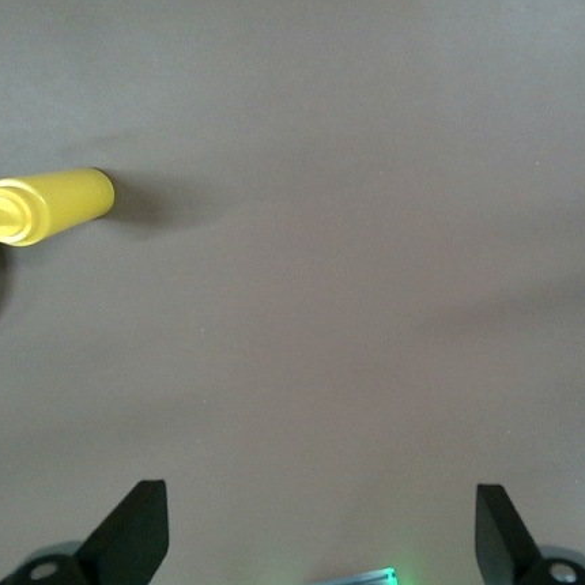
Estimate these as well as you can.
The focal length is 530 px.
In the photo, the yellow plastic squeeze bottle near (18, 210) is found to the left of the gripper.
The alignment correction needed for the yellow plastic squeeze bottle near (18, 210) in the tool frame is 0.223 m to the left and 0.101 m up.
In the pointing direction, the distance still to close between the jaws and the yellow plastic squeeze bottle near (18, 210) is 0.210 m.
